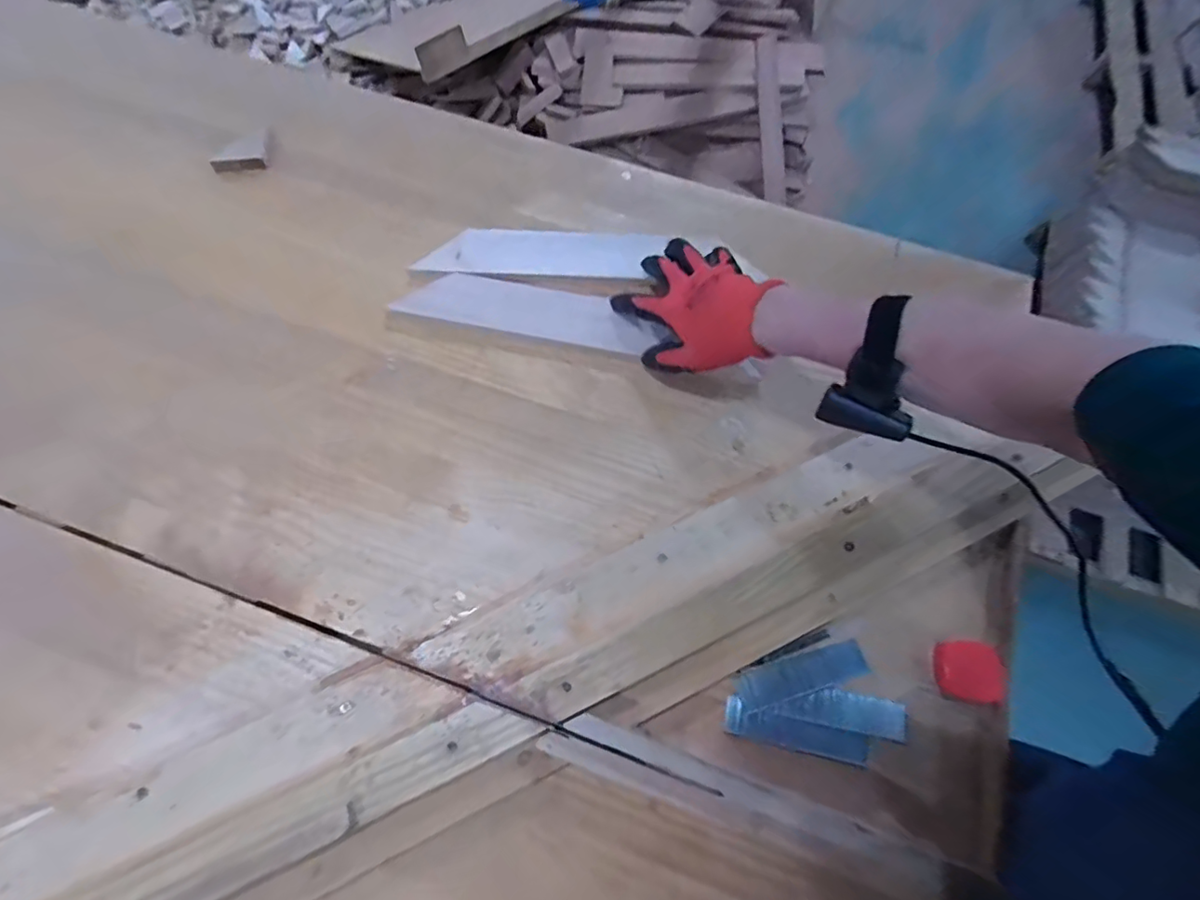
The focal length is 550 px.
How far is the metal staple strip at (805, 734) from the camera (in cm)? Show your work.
Opposite edges: (724, 713), (868, 756)
Real size ≈ 12.1 cm
Size in pixels = √((868 − 724)² + (756 − 713)²) = 150 px
Distance = focal length × real size ÷ size in pixels = 550 × 12.1 ÷ 150 = 44.4 cm
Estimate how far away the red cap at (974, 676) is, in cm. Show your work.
Opposite edges: (933, 672), (1006, 672)
Real size ≈ 6.1 cm
Size in pixels = 1006 − 933 = 73 px
Distance = focal length × real size ÷ size in pixels = 550 × 6.1 ÷ 73 = 46.0 cm
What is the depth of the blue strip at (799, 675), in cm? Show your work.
Opposite edges: (727, 701), (864, 656)
Real size ≈ 12.0 cm
Size in pixels = √((864 − 727)² + (701 − 656)²) = 144 px
Distance = focal length × real size ÷ size in pixels = 550 × 12.0 ÷ 144 = 45.8 cm
